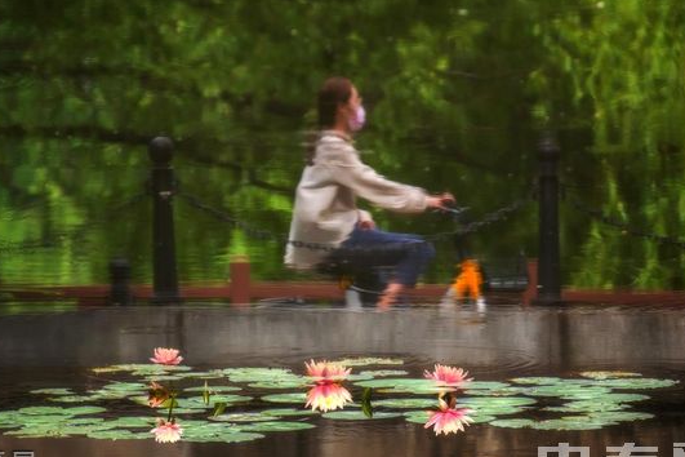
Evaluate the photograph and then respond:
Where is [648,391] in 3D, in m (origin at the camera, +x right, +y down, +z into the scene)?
(1.23, 0.66, 18.95)

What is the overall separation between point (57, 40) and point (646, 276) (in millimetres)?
3925

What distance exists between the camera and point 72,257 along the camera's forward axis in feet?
93.1

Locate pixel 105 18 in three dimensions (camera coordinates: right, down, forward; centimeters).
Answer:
(-146, -129, 2910)

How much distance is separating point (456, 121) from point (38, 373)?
7.59 m

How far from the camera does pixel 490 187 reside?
95.4ft

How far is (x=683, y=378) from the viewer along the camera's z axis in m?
20.3

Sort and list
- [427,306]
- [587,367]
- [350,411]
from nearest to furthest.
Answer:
[350,411] → [587,367] → [427,306]

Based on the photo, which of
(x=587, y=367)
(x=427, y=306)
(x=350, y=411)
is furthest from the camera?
(x=427, y=306)

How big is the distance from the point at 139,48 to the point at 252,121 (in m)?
0.83

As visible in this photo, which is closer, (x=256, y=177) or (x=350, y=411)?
(x=350, y=411)

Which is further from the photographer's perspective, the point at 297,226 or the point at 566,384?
the point at 297,226

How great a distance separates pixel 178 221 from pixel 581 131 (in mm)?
2535

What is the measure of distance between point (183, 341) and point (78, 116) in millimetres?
5313

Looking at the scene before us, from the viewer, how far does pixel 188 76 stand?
29111mm

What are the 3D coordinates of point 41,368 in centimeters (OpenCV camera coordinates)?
(-143, 66, 2239)

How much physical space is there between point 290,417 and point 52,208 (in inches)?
463

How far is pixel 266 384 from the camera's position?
64.8ft

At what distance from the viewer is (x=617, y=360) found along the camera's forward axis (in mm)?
22545

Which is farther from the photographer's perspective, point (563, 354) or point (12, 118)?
point (12, 118)

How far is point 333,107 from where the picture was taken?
24.3 meters

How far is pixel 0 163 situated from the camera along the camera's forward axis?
95.4ft

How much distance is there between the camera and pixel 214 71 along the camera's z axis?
2911cm
